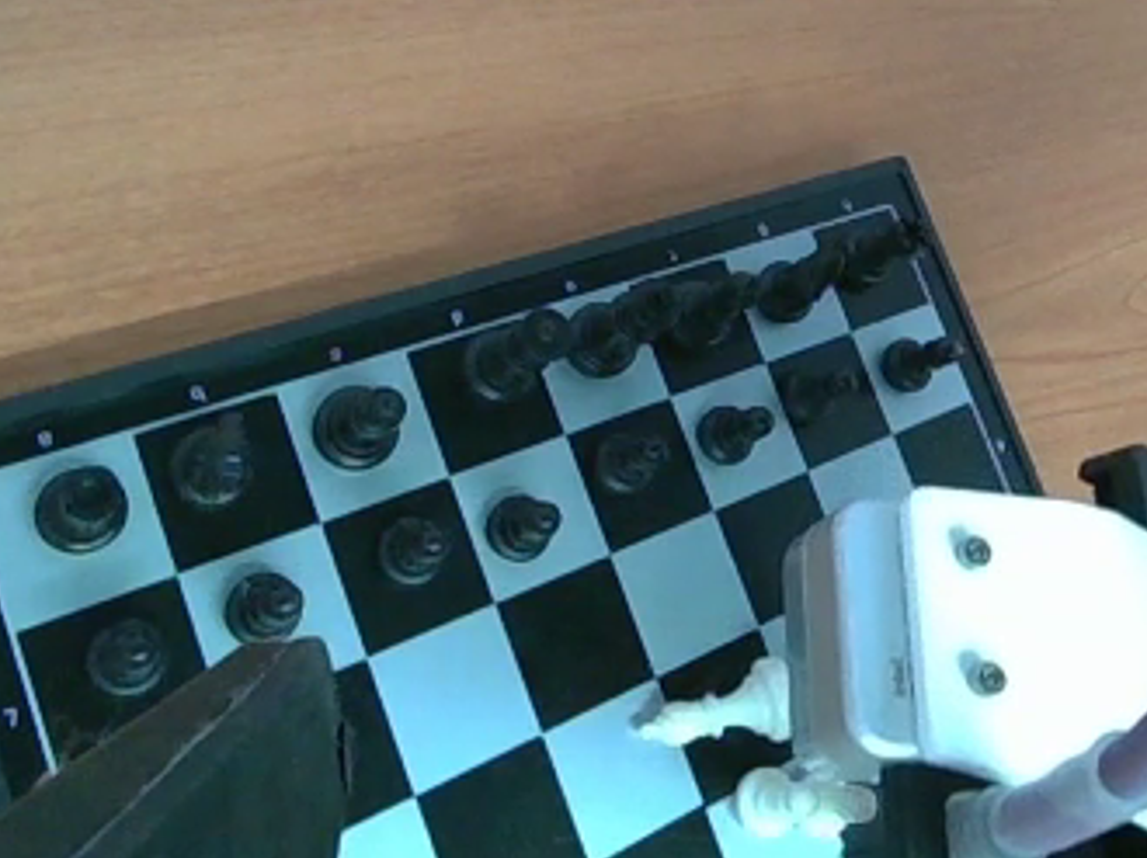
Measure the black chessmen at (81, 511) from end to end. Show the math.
Actual span: about 1.8 cm
Edge pixels: (81, 467), (81, 554)
Span in pixels = 554 - 467 = 87 px
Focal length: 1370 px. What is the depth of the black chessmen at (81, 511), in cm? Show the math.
Distance from the camera = focal length * actual span / span in pixels = 1370 * 1.8 / 87 = 28.3 cm
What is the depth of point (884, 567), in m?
0.220
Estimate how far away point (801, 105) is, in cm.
43.3
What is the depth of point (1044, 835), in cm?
18.2
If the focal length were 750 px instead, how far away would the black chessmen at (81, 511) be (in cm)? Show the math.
Distance from the camera = focal length * actual span / span in pixels = 750 * 1.8 / 87 = 15.5 cm
